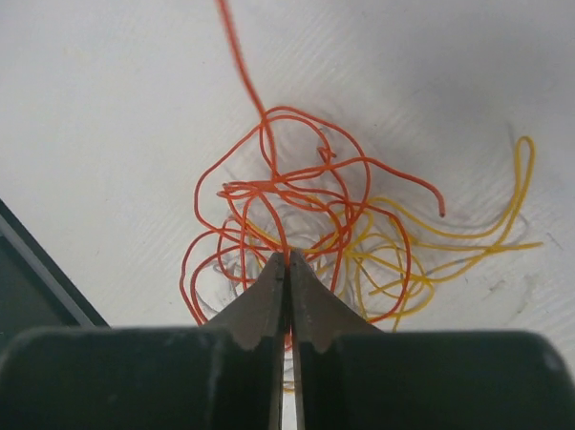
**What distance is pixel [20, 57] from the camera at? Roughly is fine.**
about 26 cm

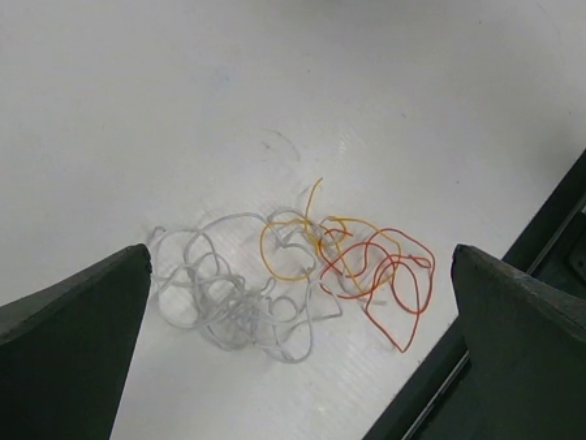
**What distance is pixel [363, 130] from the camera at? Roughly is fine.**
about 47 cm

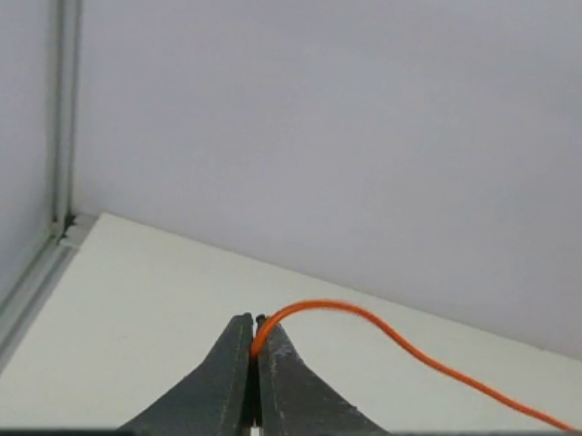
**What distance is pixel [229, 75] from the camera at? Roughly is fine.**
about 70 cm

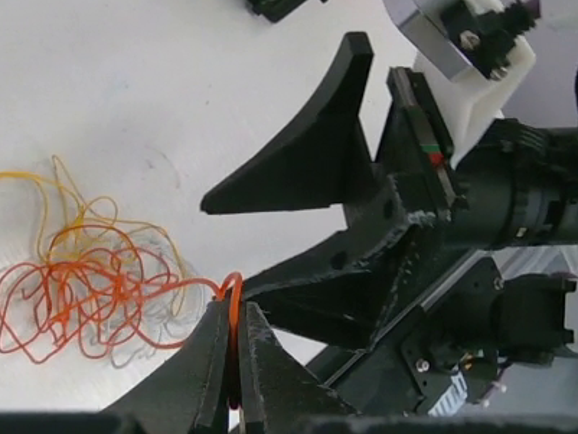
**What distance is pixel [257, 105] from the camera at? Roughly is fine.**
about 55 cm

